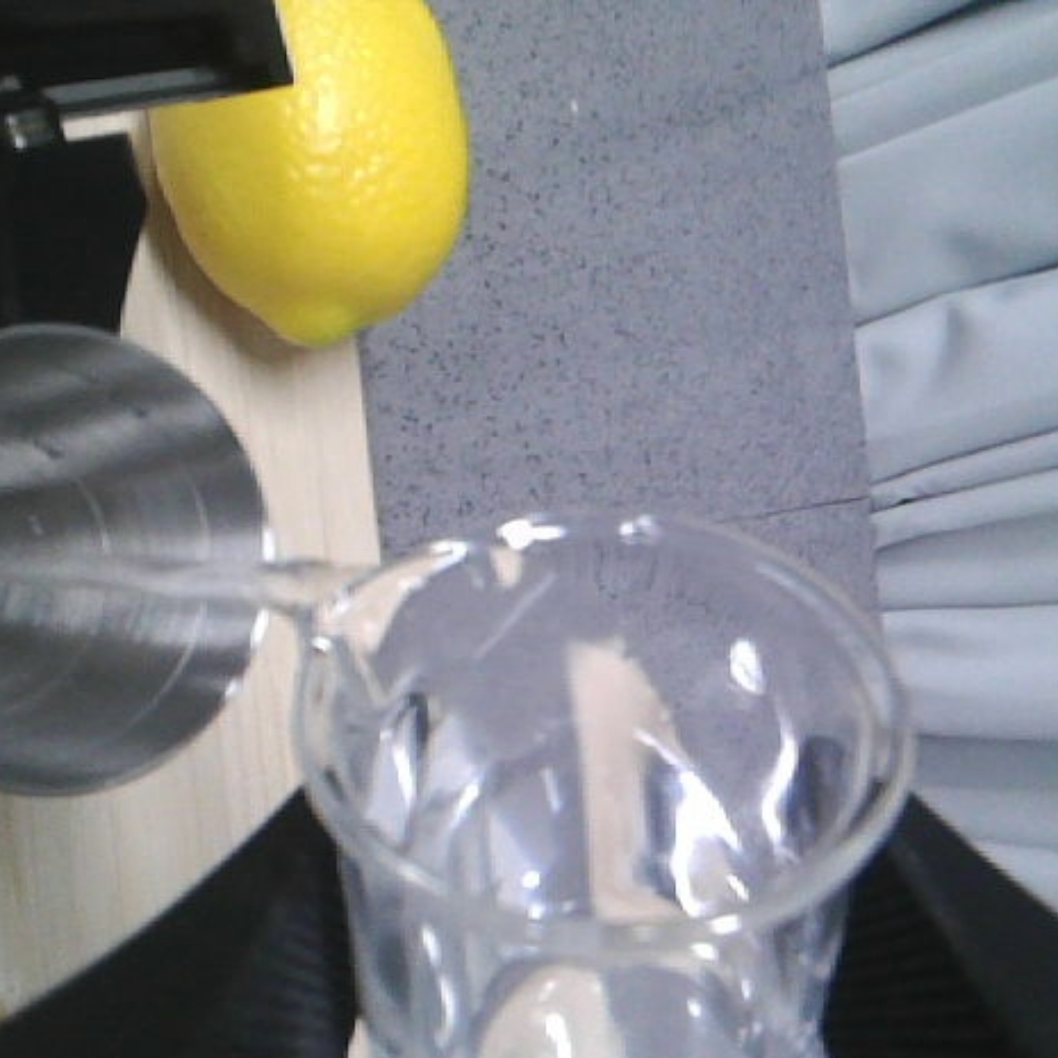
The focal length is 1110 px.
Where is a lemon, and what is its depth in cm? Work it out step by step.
Position in the image: (315, 192)
Endpoints: (208, 271), (450, 57)
Size in the image = √((450 − 208)² + (271 − 57)²) = 323 px
Real size ≈ 6.8 cm
Depth = focal length × real size ÷ size in the image = 1110 × 6.8 ÷ 323 = 23.4 cm
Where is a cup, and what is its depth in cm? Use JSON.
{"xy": [608, 745], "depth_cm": 11.7}
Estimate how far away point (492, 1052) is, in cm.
9.4
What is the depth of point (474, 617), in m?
0.107
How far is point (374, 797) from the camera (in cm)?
10.2
